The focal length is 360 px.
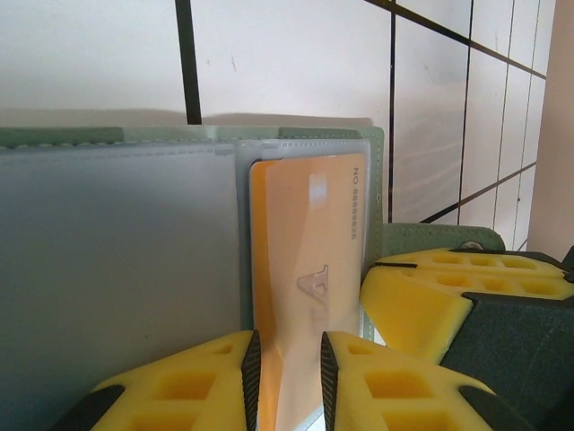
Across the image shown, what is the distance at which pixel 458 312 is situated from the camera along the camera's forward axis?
103 millimetres

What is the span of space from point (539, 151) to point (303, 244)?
0.494 m

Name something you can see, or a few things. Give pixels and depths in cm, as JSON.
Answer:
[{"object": "orange-gold plastic credit card", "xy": [305, 233], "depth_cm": 10.5}]

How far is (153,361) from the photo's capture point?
0.077 meters

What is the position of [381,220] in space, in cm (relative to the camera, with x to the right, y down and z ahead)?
(4.1, 0.1, 15.2)

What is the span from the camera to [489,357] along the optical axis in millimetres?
103

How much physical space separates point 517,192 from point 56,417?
1.421 feet

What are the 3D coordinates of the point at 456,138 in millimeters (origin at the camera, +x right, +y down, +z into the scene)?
(106, -49, 218)

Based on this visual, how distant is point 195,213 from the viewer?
79mm

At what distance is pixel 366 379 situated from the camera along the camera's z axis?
0.229ft

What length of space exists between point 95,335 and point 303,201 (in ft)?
0.199

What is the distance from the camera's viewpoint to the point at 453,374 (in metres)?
0.068

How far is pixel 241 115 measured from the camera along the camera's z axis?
94 mm

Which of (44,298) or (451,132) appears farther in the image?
(451,132)

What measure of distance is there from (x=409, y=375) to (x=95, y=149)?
0.074 m

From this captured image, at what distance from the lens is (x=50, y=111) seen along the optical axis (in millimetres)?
63

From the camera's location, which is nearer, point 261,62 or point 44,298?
point 44,298

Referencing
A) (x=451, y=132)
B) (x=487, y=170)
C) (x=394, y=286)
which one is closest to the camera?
(x=394, y=286)
